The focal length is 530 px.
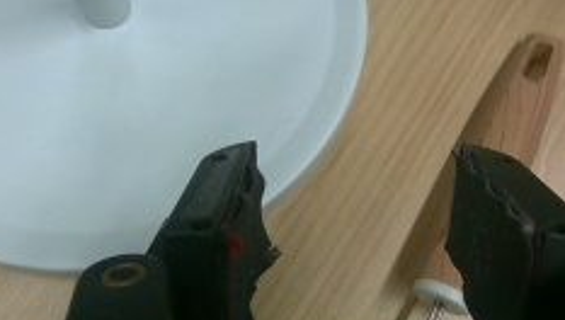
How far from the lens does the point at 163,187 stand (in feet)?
0.626

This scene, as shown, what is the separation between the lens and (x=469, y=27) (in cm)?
22.6

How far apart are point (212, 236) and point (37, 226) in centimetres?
13.3

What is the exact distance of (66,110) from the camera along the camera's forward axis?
0.664ft

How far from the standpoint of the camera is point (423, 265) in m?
0.176

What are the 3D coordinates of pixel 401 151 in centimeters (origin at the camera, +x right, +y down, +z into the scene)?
(4.7, -0.3, 20.6)

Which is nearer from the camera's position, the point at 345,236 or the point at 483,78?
the point at 345,236

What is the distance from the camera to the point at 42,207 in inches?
7.43

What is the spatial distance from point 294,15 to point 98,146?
92mm

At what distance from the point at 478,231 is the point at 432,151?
0.120 m

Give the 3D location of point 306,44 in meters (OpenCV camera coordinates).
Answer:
(0.010, -0.046, 0.211)

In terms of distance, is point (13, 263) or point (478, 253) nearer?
point (478, 253)

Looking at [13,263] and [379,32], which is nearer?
[13,263]

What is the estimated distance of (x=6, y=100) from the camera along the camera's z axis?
0.204 meters

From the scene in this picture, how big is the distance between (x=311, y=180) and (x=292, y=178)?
1.4cm

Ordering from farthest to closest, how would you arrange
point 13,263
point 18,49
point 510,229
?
point 18,49 > point 13,263 > point 510,229

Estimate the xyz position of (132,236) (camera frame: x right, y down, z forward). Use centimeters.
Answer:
(-5.2, 2.7, 18.4)

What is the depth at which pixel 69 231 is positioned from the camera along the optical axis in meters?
0.185

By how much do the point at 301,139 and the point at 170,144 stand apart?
0.159 feet

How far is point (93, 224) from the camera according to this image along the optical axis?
0.611 ft

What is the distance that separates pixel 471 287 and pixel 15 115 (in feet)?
0.580

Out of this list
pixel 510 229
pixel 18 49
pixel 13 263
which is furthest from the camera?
pixel 18 49

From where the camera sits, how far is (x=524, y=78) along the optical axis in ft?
0.659
